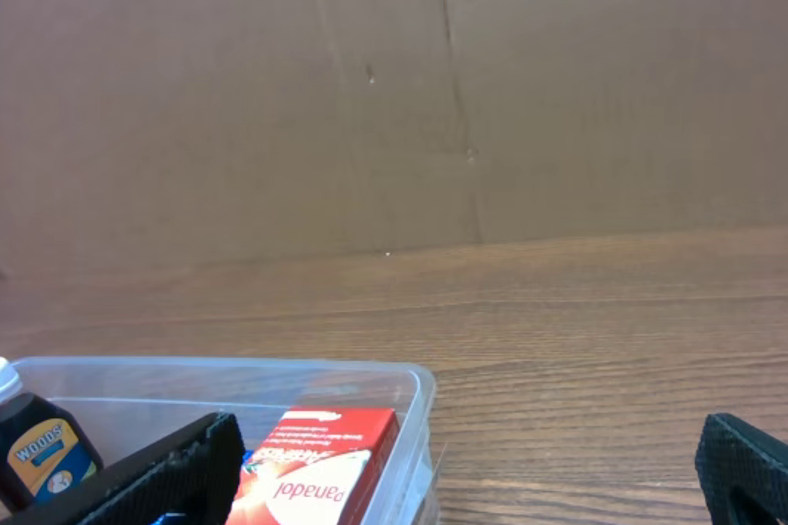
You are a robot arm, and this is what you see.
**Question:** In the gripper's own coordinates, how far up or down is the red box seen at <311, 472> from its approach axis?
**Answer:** Move the gripper 12.1 cm down.

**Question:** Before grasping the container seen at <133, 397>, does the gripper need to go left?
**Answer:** yes

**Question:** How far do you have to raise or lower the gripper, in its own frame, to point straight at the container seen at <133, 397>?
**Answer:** Move the gripper 14.9 cm down.

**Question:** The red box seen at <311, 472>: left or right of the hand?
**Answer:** The red box seen at <311, 472>? left.

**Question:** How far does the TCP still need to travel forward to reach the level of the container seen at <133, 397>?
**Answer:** Approximately 18.7 cm.

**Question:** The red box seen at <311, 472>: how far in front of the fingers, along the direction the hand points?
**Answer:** Still 10.0 cm.

